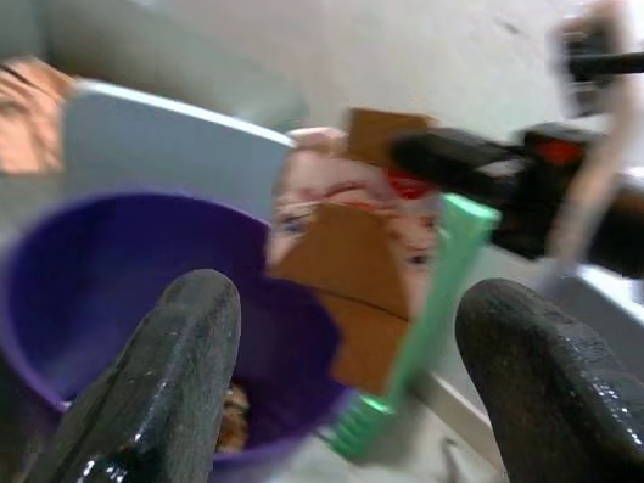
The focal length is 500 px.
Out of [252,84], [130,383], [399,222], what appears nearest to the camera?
[130,383]

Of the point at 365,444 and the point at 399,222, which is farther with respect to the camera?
the point at 365,444

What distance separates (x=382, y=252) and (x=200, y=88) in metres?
0.653

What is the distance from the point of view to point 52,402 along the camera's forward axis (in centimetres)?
28.1

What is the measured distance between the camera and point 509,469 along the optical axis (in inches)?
3.24

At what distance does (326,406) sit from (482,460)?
0.921 meters

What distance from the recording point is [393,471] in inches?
39.20

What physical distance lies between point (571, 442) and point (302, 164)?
0.277m

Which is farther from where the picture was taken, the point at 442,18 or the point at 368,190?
the point at 442,18

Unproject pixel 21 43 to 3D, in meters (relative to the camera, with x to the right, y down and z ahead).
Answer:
(-0.546, -0.361, 0.901)

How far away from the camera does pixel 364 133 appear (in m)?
0.301

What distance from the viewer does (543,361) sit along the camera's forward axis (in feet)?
0.230

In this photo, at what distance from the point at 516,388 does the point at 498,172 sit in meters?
0.166

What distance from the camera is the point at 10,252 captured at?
354 mm

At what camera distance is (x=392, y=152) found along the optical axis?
0.286 metres

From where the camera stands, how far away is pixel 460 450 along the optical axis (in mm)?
1122

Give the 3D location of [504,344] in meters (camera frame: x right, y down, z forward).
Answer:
(0.031, 0.017, 0.083)

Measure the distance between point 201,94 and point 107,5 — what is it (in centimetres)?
29.7

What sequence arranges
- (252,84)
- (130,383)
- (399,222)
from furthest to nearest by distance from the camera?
(252,84), (399,222), (130,383)

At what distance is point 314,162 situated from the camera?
0.321 meters

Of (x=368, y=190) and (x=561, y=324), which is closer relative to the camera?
(x=561, y=324)

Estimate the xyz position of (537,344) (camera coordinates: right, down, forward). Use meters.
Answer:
(0.032, 0.015, 0.073)

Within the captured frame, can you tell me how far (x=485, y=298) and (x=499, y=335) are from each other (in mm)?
11
